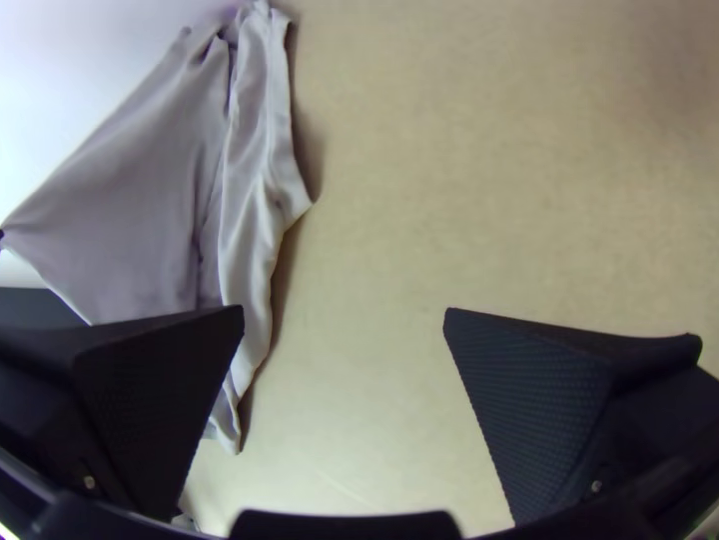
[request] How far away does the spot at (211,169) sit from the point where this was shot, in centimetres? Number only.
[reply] 31.6
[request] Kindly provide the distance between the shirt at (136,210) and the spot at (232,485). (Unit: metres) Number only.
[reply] 0.334
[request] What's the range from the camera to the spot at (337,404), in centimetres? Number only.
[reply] 25.5
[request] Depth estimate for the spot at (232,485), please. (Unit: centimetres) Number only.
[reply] 33.9
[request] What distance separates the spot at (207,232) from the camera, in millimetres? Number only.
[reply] 322
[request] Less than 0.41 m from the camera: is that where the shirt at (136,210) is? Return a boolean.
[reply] True
